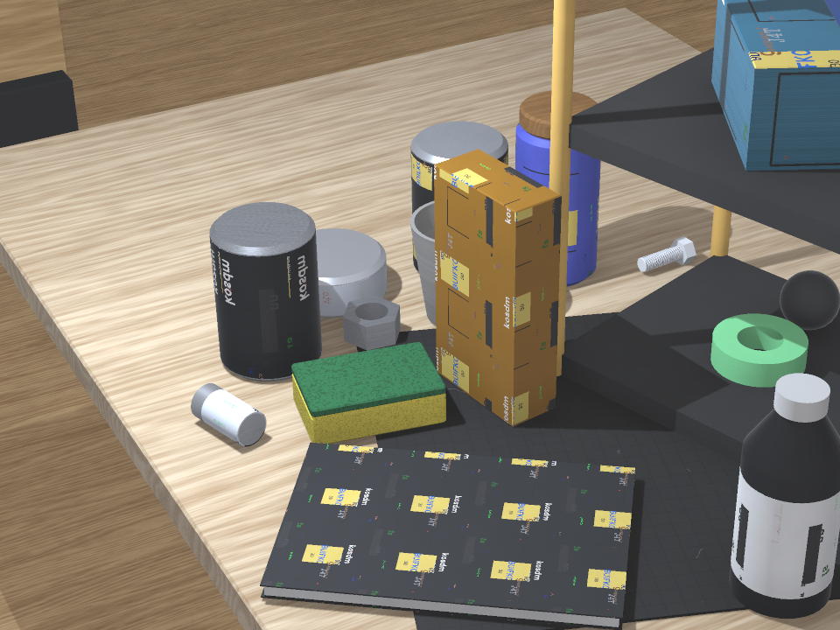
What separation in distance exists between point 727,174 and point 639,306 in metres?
0.23

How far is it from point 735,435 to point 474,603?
0.23 meters

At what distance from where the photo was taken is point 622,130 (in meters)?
1.15

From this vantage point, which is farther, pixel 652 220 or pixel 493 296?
pixel 652 220

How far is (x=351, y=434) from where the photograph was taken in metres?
1.19

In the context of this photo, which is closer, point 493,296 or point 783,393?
point 783,393

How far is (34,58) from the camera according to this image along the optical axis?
9.550ft

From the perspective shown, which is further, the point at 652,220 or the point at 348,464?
the point at 652,220

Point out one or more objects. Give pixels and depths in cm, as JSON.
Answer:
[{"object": "battery", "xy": [228, 415], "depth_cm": 118.8}, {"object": "box", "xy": [497, 284], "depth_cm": 116.4}]

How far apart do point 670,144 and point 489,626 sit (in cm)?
32.8

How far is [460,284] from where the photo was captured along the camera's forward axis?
47.30 inches

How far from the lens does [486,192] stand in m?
1.14

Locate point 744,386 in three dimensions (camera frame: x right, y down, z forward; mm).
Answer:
(223, 49, 1215)

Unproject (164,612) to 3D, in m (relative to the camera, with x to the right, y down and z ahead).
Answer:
(-0.297, 0.346, 2.055)

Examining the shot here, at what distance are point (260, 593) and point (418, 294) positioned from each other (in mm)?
361

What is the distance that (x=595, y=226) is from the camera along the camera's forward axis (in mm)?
1354

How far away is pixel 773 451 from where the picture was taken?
992mm

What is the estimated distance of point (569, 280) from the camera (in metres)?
1.36
